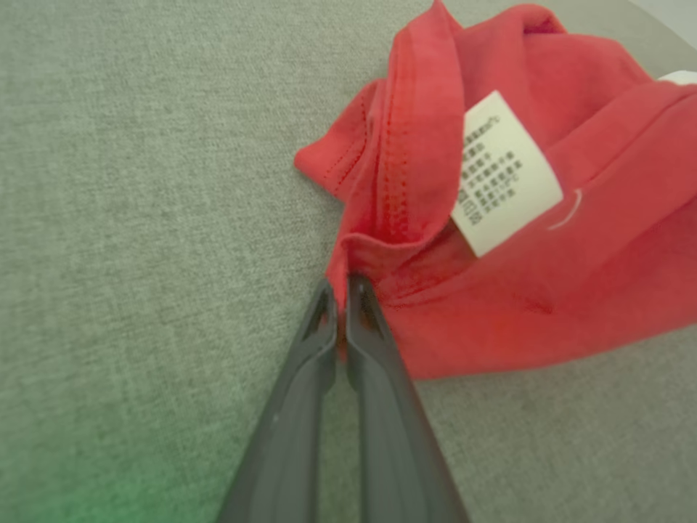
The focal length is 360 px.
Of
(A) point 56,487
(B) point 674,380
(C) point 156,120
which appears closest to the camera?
(A) point 56,487

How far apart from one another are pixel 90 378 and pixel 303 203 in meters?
0.077

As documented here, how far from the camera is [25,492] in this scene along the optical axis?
6.7 cm

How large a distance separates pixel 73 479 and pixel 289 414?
5.4 cm

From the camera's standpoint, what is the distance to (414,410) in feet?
0.213

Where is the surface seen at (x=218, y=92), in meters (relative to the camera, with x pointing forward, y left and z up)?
(0.133, 0.049, 0.064)

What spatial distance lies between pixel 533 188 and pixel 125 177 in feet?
0.383

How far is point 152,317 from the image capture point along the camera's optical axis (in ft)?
0.294

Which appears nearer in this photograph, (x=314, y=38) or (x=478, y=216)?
(x=478, y=216)

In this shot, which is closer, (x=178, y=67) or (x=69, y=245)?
(x=69, y=245)

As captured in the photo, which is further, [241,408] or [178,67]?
[178,67]

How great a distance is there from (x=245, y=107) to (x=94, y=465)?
12.1cm

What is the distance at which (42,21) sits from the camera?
0.423 ft

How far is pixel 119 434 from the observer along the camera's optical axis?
7.7cm

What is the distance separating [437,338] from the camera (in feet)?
0.333

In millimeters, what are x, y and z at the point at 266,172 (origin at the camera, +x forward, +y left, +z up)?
(121, 28, 30)

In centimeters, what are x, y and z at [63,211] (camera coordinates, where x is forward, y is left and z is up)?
(9.5, 8.0, 1.4)

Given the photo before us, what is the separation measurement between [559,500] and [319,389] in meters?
0.095

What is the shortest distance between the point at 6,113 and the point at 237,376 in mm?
111

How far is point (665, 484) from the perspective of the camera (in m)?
0.122

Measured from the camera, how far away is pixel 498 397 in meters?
0.113

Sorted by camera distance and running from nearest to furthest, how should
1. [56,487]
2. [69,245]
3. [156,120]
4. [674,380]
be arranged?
[56,487]
[69,245]
[156,120]
[674,380]

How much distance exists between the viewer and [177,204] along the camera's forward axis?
106mm
